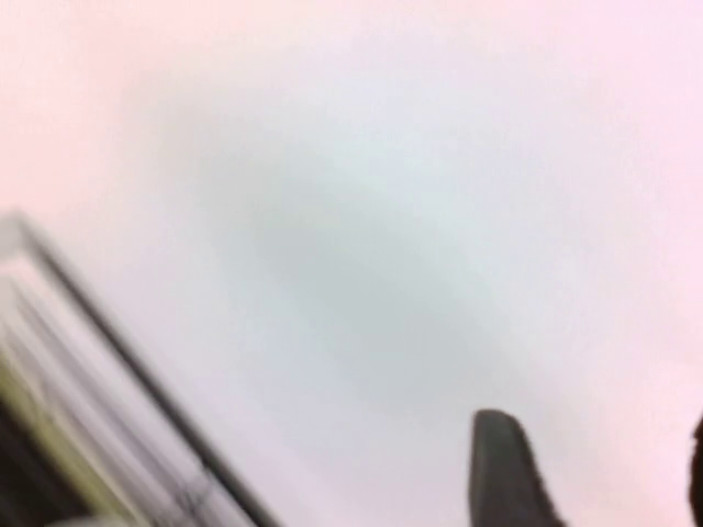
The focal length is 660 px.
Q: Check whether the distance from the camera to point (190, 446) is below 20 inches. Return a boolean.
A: true
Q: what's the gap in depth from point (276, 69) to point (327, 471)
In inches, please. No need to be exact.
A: 4 inches
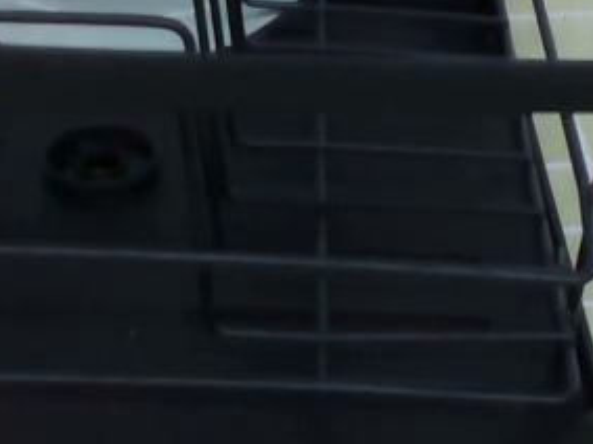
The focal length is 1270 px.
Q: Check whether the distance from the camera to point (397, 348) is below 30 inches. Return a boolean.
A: true
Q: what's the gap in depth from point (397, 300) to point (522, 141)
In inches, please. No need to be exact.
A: 3 inches
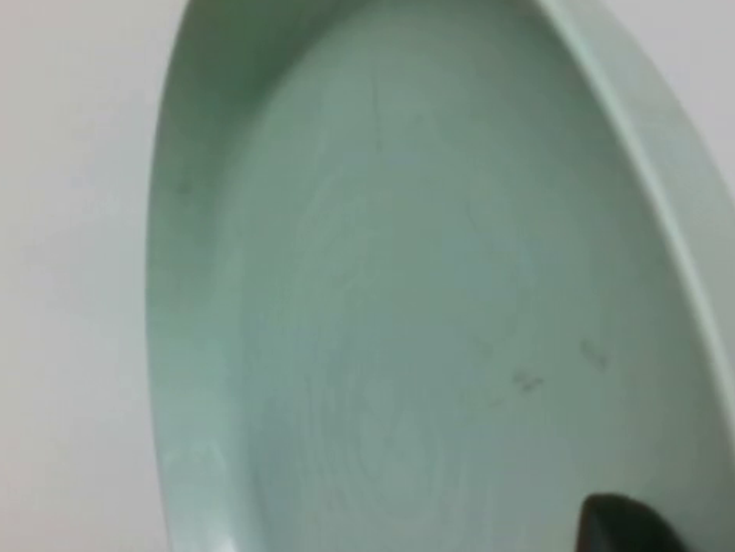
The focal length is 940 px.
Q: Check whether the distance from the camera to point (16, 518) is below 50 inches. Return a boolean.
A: true
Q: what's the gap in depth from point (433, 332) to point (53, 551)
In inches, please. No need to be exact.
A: 21 inches
